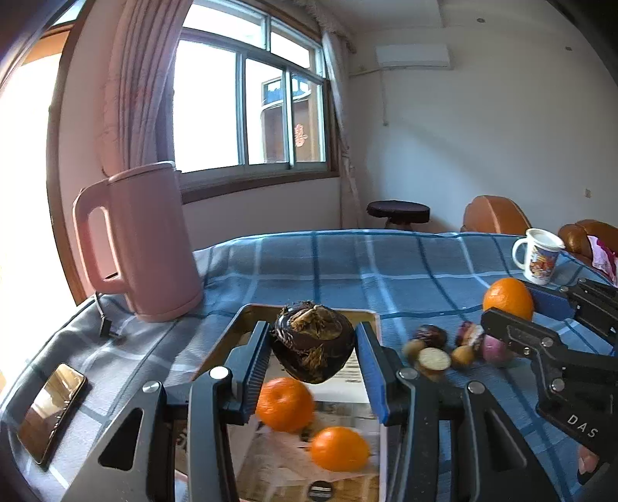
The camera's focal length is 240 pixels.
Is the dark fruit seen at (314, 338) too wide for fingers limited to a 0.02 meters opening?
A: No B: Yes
B
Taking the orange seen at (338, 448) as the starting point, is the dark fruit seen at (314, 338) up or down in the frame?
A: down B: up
B
